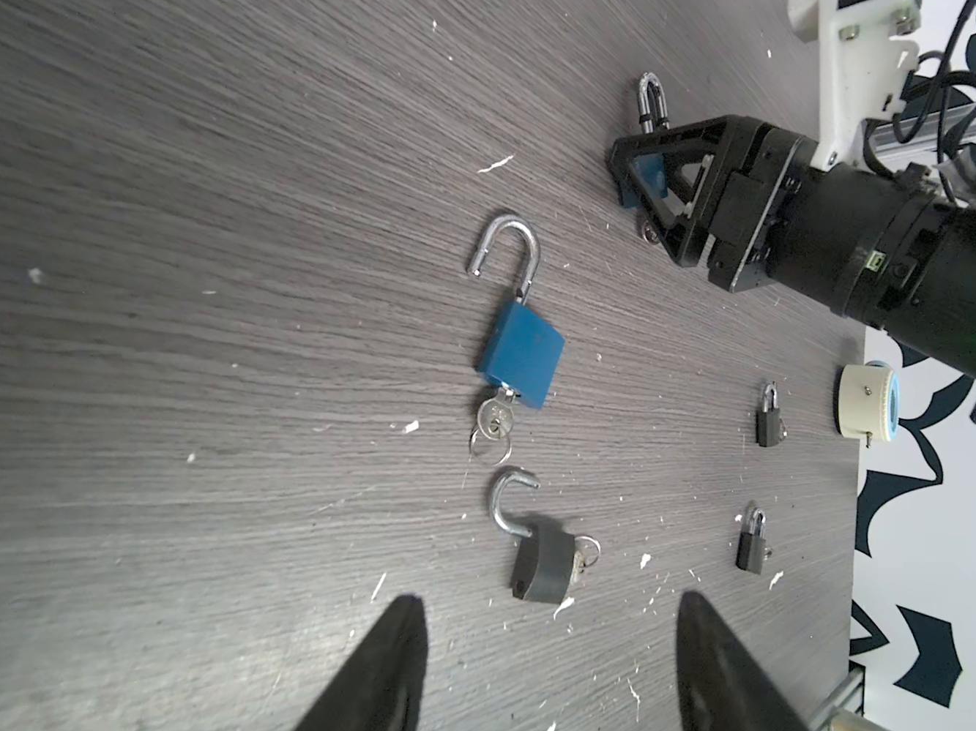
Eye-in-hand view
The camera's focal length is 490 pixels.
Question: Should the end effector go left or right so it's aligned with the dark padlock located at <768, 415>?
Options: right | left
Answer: right

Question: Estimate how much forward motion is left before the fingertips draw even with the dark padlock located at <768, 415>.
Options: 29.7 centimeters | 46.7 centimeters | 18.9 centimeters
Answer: 29.7 centimeters

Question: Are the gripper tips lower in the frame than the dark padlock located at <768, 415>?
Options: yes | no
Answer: yes

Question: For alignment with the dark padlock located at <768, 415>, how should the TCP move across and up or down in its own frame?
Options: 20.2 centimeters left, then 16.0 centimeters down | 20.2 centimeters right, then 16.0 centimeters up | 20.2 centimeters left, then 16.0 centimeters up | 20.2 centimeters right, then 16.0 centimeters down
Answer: 20.2 centimeters right, then 16.0 centimeters down

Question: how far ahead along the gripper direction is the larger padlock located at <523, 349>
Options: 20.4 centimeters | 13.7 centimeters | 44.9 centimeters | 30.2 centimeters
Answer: 13.7 centimeters

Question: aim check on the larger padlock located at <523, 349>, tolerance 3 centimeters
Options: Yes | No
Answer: Yes

